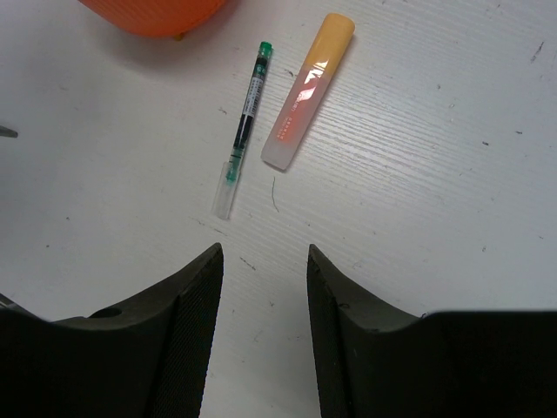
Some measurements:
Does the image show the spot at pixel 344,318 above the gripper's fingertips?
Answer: Nope.
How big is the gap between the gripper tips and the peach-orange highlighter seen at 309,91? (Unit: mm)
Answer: Close to 150 mm.
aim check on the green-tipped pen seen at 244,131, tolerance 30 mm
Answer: Nope
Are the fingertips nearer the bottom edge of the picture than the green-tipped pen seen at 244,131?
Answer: Yep.
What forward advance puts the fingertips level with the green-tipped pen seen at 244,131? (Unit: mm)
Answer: Approximately 139 mm.
